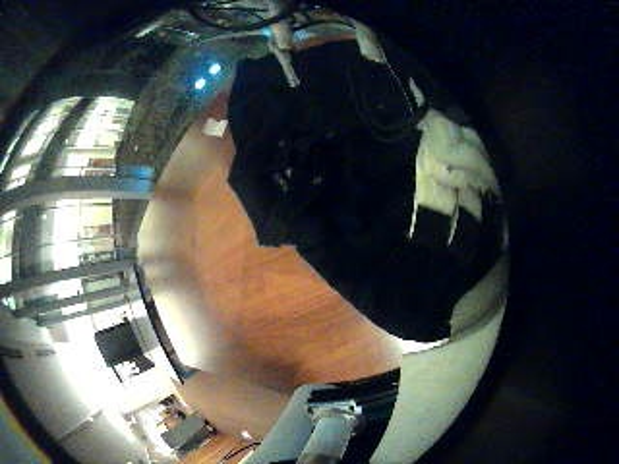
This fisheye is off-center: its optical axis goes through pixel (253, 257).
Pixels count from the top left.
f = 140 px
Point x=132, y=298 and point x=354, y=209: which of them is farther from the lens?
point x=132, y=298
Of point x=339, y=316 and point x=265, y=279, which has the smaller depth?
point x=339, y=316
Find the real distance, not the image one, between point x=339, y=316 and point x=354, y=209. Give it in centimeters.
12
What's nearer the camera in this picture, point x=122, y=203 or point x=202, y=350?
point x=202, y=350
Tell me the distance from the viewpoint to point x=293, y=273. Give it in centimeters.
18
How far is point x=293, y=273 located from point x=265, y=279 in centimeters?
4
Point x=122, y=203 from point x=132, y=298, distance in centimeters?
109
